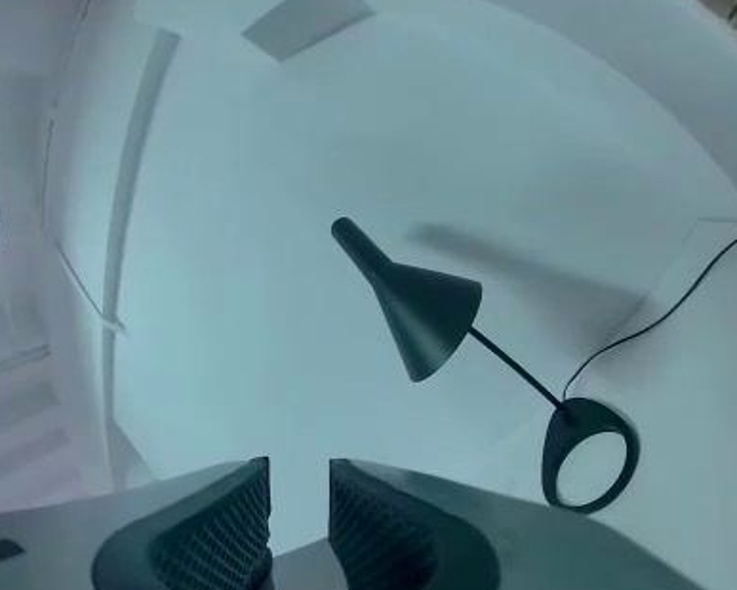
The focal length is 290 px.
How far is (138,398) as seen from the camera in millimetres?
1049

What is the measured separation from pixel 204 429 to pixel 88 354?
38.56 inches

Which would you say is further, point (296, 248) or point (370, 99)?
point (296, 248)

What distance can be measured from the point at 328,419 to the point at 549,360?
19.62 inches

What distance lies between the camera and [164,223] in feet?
2.323

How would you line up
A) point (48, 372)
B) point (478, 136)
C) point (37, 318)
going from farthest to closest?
point (48, 372) → point (37, 318) → point (478, 136)

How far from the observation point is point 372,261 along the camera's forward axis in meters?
0.371

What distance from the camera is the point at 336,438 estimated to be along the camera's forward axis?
2.229ft

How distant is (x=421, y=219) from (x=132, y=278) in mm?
1021

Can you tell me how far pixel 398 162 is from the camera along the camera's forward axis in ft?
1.619

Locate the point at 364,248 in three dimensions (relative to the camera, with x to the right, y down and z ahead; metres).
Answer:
(-0.004, -0.063, 0.390)

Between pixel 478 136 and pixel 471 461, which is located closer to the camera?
pixel 478 136

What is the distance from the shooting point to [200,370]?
2.633 ft

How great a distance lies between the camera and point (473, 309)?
0.929 feet

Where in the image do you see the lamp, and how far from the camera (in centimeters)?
[418, 314], 30.5 centimeters

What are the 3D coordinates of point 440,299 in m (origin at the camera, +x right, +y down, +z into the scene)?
(0.074, 0.005, 0.301)

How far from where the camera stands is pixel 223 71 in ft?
1.763

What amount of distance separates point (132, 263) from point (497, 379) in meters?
1.165
